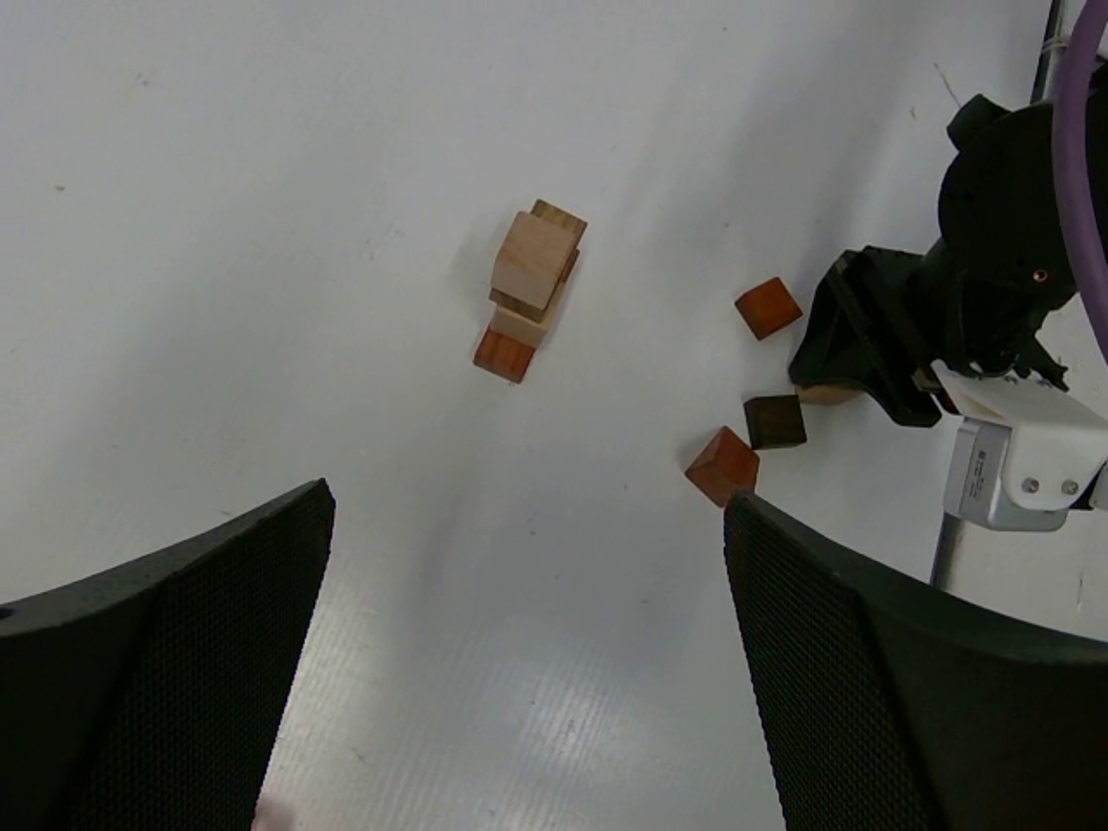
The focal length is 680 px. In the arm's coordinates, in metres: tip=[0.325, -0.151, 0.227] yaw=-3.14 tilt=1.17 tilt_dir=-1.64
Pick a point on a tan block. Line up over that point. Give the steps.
Tan block: at (537, 250)
Going straight down, the gripper lands at: (473, 566)
Gap right in the image ≈ 0.018 m
Gap up in the image ≈ 0.139 m
Image right, in the arm's axes = (cos(yaw), sin(yaw)) = (cos(-3.14), sin(-3.14)) = (-1.000, -0.002)
Image up, in the arm's axes = (-sin(yaw), cos(yaw)) = (0.002, -1.000)
Move = gap right × image right + gap up × image up = 0.018 × (-1.000, -0.002) + 0.139 × (0.002, -1.000) = (-0.018, -0.139) m
New position = tip + move = (0.325, -0.151) + (-0.018, -0.139) = (0.307, -0.290) m
Length of the move = √((-0.018)² + (-0.139)²) = 0.140 m
Lined up before the move (within 0.02 m)? 0.140 ≥ 0.02, so no
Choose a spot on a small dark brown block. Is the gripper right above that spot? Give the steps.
Small dark brown block: at (774, 419)
Going straight down, the gripper lands at: (473, 566)
Gap right in the image ≈ 0.173 m
Gap up in the image ≈ 0.090 m
Image right, in the arm's axes = (cos(yaw), sin(yaw)) = (cos(-3.14), sin(-3.14)) = (-1.000, -0.002)
Image up, in the arm's axes = (-sin(yaw), cos(yaw)) = (0.002, -1.000)
Move = gap right × image right + gap up × image up = 0.173 × (-1.000, -0.002) + 0.090 × (0.002, -1.000) = (-0.173, -0.090) m
New position = tip + move = (0.325, -0.151) + (-0.173, -0.090) = (0.152, -0.241) m
Length of the move = √((-0.173)² + (-0.090)²) = 0.195 m
Lined up (within 0.02 m)? 0.195 ≥ 0.02, so no
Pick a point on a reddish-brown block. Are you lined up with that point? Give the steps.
Reddish-brown block: at (502, 355)
Going straight down, the gripper lands at: (473, 566)
Gap right in the image ≈ 0.010 m
Gap up in the image ≈ 0.115 m
Image right, in the arm's axes = (cos(yaw), sin(yaw)) = (cos(-3.14), sin(-3.14)) = (-1.000, -0.002)
Image up, in the arm's axes = (-sin(yaw), cos(yaw)) = (0.002, -1.000)
Move = gap right × image right + gap up × image up = 0.010 × (-1.000, -0.002) + 0.115 × (0.002, -1.000) = (-0.010, -0.115) m
New position = tip + move = (0.325, -0.151) + (-0.010, -0.115) = (0.315, -0.266) m
Length of the move = √((-0.010)² + (-0.115)²) = 0.115 m
Lined up (within 0.02 m)? 0.115 ≥ 0.02, so no
